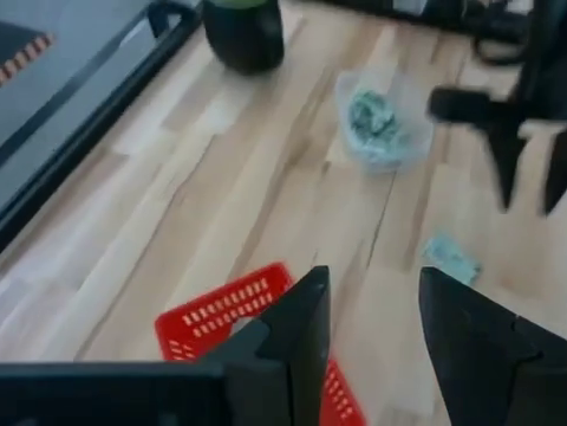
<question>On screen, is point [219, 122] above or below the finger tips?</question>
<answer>In the picture, point [219, 122] is above the finger tips.</answer>
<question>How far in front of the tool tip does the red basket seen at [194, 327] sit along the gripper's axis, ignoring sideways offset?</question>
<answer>18 centimetres more.</answer>
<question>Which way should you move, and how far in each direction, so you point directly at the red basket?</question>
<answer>14 centimetres left and 15 centimetres down, then it's aligned.</answer>
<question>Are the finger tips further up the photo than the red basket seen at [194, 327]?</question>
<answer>Yes.</answer>
